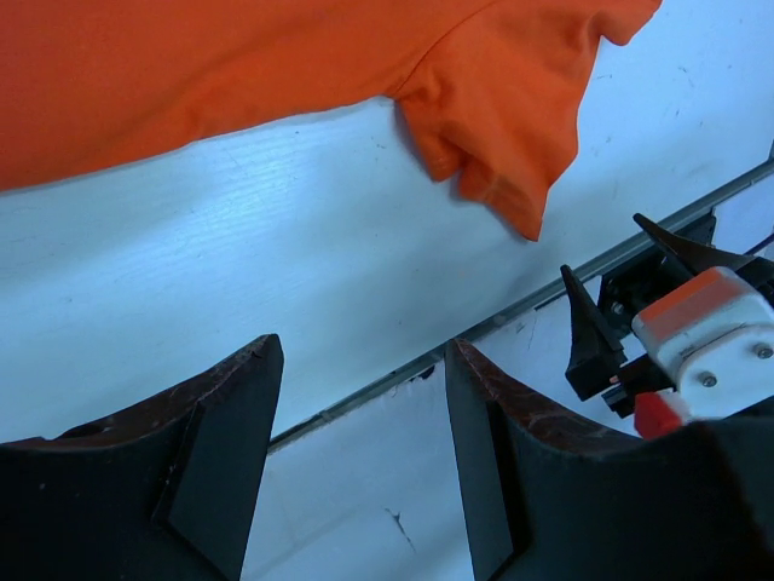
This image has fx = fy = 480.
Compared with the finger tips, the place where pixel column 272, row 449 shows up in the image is lower.
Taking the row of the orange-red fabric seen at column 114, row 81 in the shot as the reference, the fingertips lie below it.
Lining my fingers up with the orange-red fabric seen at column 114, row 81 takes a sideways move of 9.8 cm left.
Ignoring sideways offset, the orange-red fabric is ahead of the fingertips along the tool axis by 9.8 cm.
